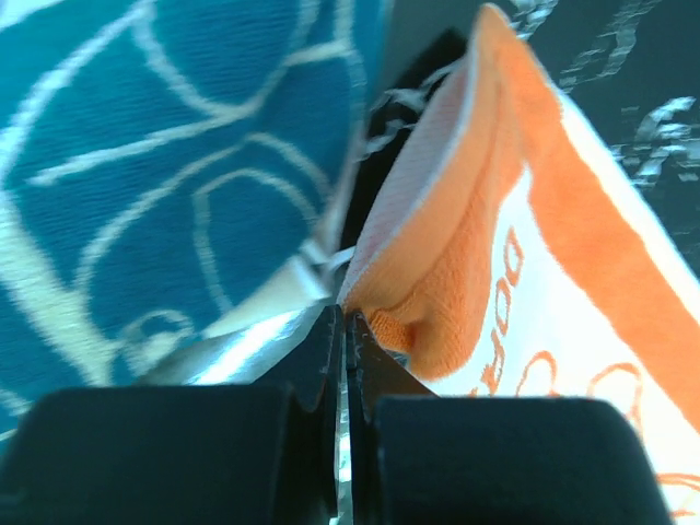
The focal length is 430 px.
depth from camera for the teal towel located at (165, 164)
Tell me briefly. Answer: Maybe 11.2 cm.
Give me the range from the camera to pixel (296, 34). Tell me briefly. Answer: Somewhere near 12.3 cm.
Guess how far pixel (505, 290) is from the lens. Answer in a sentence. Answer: It's roughly 22.2 cm from the lens.
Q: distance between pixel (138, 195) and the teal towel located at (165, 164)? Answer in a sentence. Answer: I'd say 1.1 cm.
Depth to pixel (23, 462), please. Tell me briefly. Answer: Roughly 3.1 cm from the viewpoint.
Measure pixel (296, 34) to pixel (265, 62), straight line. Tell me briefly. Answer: Around 1.5 cm, point to point.
